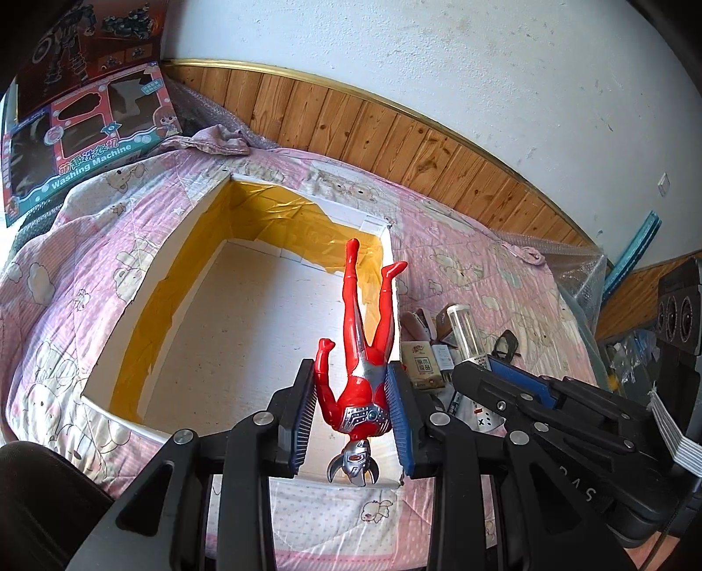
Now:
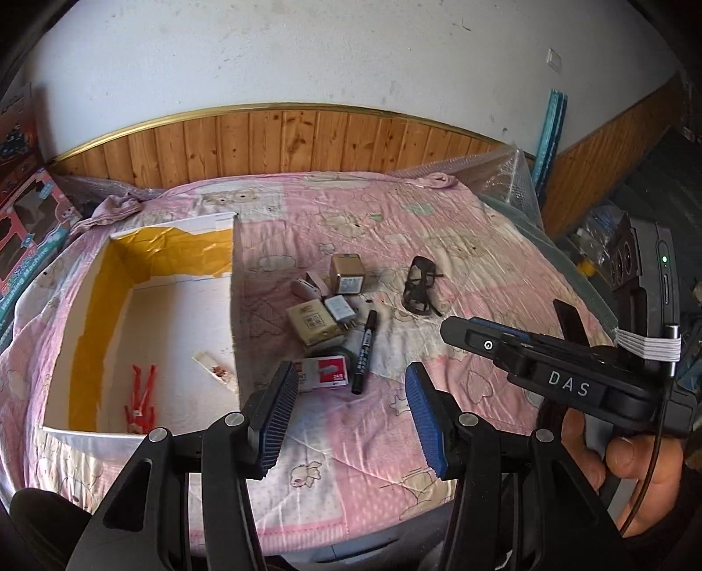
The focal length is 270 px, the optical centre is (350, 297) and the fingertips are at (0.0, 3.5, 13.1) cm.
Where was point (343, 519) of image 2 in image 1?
[393, 556]
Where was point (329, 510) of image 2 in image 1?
[384, 547]
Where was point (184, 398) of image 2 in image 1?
[264, 395]
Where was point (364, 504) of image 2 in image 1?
[414, 546]
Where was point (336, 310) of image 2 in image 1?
[441, 360]
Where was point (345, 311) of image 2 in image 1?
[448, 364]
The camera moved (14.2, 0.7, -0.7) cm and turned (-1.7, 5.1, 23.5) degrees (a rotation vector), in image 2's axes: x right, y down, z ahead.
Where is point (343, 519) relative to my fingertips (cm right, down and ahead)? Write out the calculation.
In image 1: (393, 556)
Lens distortion: too large to triangulate
Depth by eye ≈ 21.0 cm
Right of the camera ≈ -0.7 cm
Down from the camera ≈ 23.0 cm
Offset = (right, down, depth) − fingertips = (-0.7, 23.0, 21.0) − (0.0, 3.5, 13.1) = (-0.7, 19.5, 7.9) cm
If I closed now, would that point be between the fingertips? no
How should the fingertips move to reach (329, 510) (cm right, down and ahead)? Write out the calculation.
In image 1: (384, 547)
Lens distortion: too large to triangulate
Depth by eye ≈ 21.5 cm
Right of the camera ≈ -2.2 cm
Down from the camera ≈ 22.1 cm
Offset = (right, down, depth) − fingertips = (-2.2, 22.1, 21.5) − (0.0, 3.5, 13.1) = (-2.2, 18.6, 8.4) cm
If I closed now, would that point be between the fingertips? no
